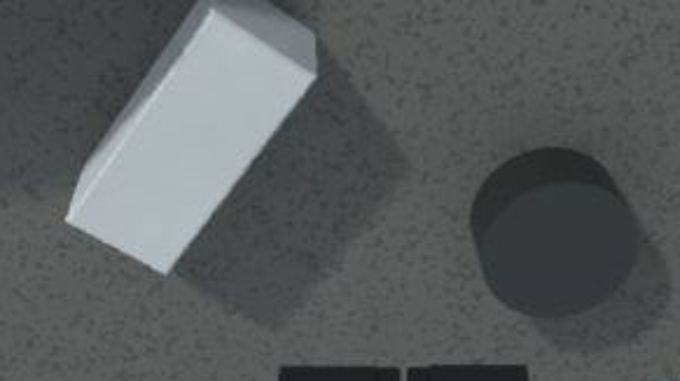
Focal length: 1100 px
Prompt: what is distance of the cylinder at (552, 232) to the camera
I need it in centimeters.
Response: About 29.6 cm

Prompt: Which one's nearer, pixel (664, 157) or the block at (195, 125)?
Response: The block at (195, 125)

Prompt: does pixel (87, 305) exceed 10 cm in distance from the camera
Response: Yes

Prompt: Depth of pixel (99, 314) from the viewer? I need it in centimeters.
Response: About 32.8 cm

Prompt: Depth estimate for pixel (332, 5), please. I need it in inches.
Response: About 11.2 in

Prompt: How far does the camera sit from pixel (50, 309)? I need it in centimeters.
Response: About 32.7 cm

